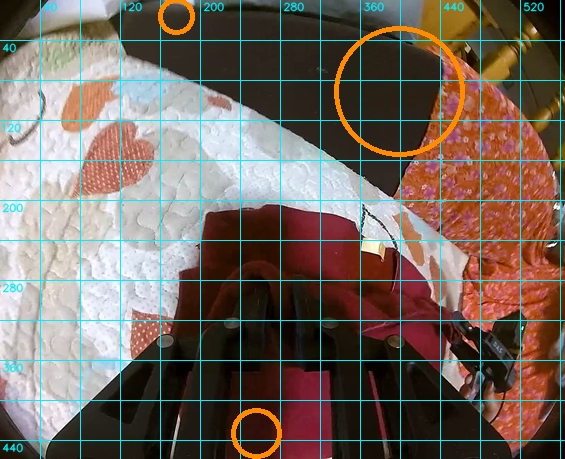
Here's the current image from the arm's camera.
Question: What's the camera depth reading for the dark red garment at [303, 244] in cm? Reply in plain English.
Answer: About 20.8cm.

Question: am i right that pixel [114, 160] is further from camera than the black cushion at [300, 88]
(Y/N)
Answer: N

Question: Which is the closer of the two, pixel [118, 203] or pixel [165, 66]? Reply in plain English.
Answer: Pixel [118, 203] sits closer.

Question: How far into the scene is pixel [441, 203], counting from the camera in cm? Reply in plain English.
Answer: About 37.6cm from the camera.

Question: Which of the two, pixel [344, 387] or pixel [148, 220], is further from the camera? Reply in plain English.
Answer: Pixel [148, 220], by depth.

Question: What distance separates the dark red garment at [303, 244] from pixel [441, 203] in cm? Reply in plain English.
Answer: Estimated: 37.4cm.

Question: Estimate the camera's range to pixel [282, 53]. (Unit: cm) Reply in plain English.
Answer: 23.0cm, roughly.

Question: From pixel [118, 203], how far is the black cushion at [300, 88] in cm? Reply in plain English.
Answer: 27.8cm

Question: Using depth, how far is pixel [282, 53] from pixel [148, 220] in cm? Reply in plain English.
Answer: Best guess: 27.4cm.

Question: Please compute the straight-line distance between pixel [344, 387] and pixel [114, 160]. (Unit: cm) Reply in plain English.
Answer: About 24.3cm apart.

